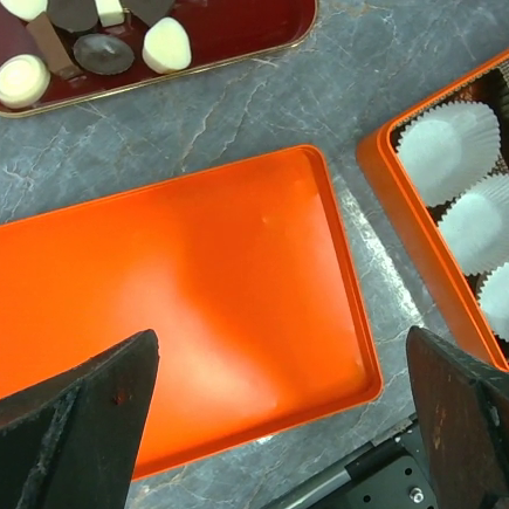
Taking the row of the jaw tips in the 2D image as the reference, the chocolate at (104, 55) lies above it.
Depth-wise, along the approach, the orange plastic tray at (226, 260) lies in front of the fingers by 0.149 meters.
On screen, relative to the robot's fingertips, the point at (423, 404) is lower.
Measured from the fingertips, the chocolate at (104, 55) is 0.250 meters away.
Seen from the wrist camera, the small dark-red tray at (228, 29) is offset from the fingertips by 0.039 meters left.
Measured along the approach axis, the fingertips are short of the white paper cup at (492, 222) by 0.183 meters.
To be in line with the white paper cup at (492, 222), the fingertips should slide 0.164 meters right.
